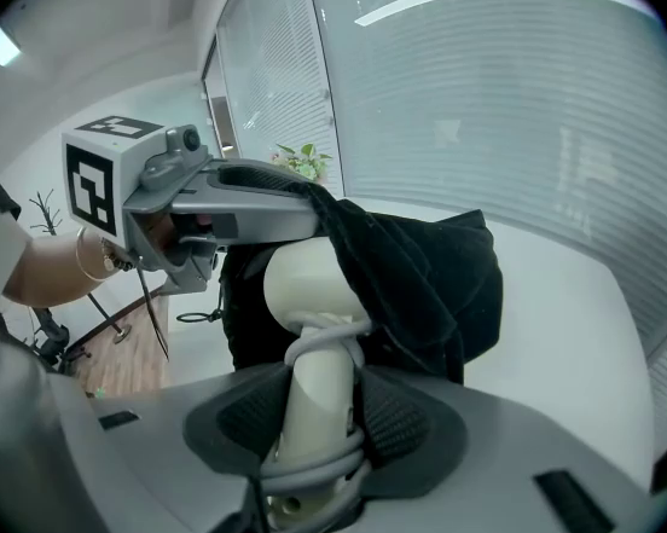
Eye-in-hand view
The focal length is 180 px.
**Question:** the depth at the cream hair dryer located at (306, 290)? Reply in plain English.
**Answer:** The cream hair dryer located at (306, 290) sits about 10.1 cm away.

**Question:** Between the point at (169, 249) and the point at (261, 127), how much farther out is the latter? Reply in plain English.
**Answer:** Just about 78.6 cm.

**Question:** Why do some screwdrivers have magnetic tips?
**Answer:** A magnetic tip holds steel screws in place so they are easier to position and less likely to drop.

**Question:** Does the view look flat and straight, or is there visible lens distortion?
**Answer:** There is visible wide-angle distortion, with straight edges such as the table and window blinds appearing curved.

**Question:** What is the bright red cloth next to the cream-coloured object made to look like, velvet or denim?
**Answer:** The cloth is black, and looks like velvet.

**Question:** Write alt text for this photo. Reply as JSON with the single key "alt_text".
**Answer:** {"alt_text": "Gripper jaws around a cream-coloured object with a grey cord wrapped around it, beside a black cloth in a bright office."}

